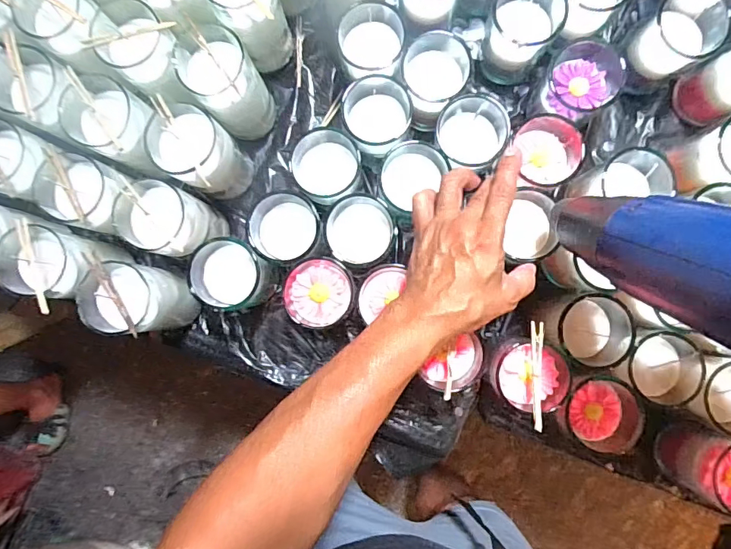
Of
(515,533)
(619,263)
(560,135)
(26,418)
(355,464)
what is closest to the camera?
(619,263)

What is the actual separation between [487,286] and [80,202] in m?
0.388

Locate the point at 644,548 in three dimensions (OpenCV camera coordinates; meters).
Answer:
(0.719, 0.705, 1.166)

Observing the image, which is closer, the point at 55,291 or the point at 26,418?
the point at 55,291

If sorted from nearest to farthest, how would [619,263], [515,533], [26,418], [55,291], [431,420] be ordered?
1. [619,263]
2. [55,291]
3. [431,420]
4. [515,533]
5. [26,418]

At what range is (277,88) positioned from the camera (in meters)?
0.546

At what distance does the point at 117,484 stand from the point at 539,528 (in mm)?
1110

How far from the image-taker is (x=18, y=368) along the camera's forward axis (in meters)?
1.056

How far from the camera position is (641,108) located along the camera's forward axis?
0.526 metres

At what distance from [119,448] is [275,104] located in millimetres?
1101

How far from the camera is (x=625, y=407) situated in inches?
17.72

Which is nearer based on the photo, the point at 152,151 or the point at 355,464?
the point at 355,464

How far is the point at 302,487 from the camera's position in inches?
12.27

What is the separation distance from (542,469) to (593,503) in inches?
5.80

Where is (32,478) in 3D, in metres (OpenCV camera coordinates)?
(-0.827, 0.508, 1.128)

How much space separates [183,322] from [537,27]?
1.662 feet

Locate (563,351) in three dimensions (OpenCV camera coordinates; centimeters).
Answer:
(18.8, 7.3, 43.3)

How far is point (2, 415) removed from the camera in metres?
1.066

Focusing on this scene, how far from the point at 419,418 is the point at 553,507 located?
88.3cm

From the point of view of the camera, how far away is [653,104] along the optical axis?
20.69 inches

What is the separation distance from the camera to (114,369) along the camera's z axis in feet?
4.045

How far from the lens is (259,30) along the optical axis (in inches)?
18.25

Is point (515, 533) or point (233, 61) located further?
point (515, 533)
